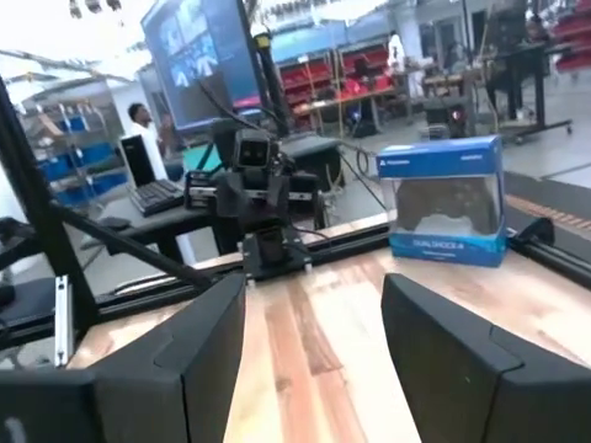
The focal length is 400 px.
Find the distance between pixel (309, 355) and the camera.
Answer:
I'd estimate 0.523 m.
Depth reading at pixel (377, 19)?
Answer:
I'd estimate 4.587 m.
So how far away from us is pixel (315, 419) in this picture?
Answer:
The camera is 0.416 m from pixel (315, 419).
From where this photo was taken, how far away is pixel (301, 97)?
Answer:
About 4.730 m from the camera.
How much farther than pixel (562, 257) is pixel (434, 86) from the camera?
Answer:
Close to 4.182 m.
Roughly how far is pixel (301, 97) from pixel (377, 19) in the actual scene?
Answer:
roughly 1.244 m
